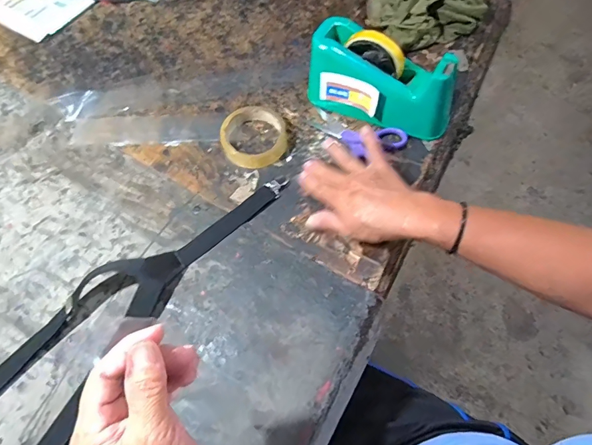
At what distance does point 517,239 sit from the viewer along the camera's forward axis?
1.285 feet

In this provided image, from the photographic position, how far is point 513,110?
57.61 inches

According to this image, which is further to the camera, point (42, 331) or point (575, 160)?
point (575, 160)

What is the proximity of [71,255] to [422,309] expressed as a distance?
989 mm

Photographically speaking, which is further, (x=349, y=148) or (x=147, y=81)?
(x=147, y=81)

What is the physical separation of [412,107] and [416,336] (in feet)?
2.761

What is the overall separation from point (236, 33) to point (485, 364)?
42.18 inches

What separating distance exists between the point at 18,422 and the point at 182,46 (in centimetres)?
57.1

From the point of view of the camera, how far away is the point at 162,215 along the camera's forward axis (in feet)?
1.737

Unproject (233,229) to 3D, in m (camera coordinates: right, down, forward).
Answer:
(-0.080, 0.009, 0.518)

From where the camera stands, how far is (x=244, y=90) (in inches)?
24.41

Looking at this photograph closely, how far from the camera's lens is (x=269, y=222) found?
51.9cm

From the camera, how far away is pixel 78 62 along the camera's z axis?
664mm

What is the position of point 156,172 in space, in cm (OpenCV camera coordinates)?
(-19.7, -7.1, 56.3)

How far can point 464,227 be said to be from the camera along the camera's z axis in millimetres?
415

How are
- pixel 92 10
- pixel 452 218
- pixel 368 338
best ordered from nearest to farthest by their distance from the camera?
1. pixel 452 218
2. pixel 368 338
3. pixel 92 10

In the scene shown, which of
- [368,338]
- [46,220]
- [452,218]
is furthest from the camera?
[46,220]

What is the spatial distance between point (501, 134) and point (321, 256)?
1228mm

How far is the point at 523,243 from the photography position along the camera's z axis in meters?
0.389

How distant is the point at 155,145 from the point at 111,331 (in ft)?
0.875

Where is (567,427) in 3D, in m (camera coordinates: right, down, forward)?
(0.703, 0.530, 1.068)

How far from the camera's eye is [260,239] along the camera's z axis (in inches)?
20.02

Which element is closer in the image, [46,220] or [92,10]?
[46,220]
